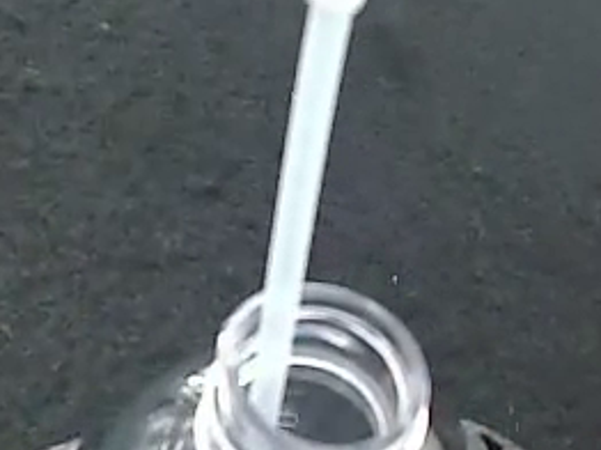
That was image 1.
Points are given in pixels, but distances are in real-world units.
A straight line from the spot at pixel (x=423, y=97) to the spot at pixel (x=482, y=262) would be 6.1 cm long.
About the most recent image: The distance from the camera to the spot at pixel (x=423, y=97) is 30.7 cm.
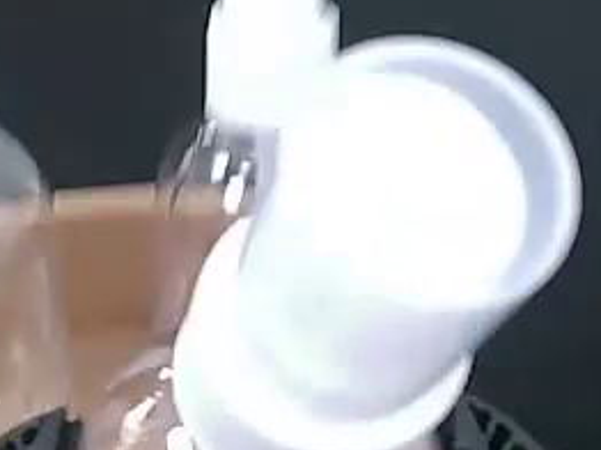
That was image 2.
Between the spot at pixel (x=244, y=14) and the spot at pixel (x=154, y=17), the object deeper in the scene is the spot at pixel (x=154, y=17).
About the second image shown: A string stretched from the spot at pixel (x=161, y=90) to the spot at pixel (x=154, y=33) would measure 2.9 cm.
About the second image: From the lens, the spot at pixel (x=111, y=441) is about 11.7 cm away.
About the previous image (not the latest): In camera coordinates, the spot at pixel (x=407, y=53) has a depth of 31.9 cm.
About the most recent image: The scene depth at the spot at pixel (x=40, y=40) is 35.0 cm.
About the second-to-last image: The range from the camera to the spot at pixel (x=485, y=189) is 28.7 cm.
